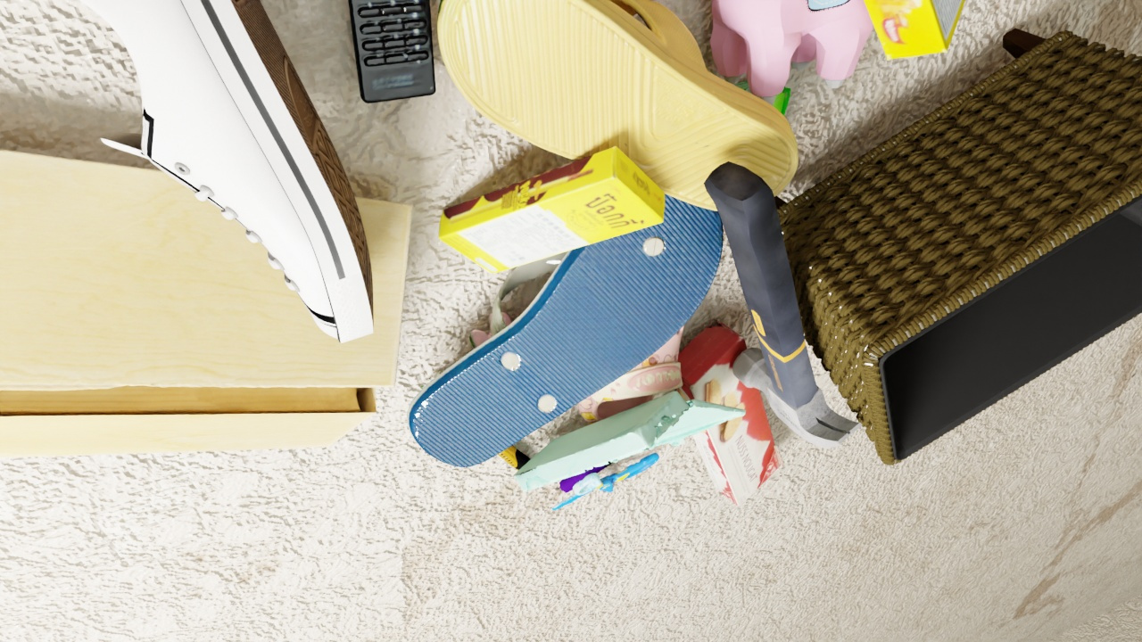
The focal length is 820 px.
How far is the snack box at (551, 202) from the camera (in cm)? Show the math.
Opposite edges: (444, 243), (651, 179)
Physical span parallel to the image plane ~ 14.6 cm
Apparent span = sqrt((651 - 444)**2 + (243 - 179)**2) = 217 px
Depth = focal length * physical span / apparent span = 820 * 14.6 / 217 = 55.2 cm
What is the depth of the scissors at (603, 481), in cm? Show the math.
Opposite edges: (553, 509), (658, 453)
Physical span parallel to the image plane ~ 12.3 cm
Apparent span = sqrt((658 - 553)**2 + (509 - 453)**2) = 119 px
Depth = focal length * physical span / apparent span = 820 * 12.3 / 119 = 84.8 cm
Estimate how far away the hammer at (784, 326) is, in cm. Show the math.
Opposite edges: (721, 165), (824, 447)
Physical span parallel to the image plane ~ 22.8 cm
Apparent span = sqrt((824 - 721)**2 + (447 - 165)**2) = 300 px
Depth = focal length * physical span / apparent span = 820 * 22.8 / 300 = 62.3 cm
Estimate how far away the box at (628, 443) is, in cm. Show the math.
Opposite edges: (524, 491), (733, 408)
Physical span parallel to the image plane ~ 20.2 cm
Apparent span = sqrt((733 - 524)**2 + (491 - 408)**2) = 225 px
Depth = focal length * physical span / apparent span = 820 * 20.2 / 225 = 73.6 cm
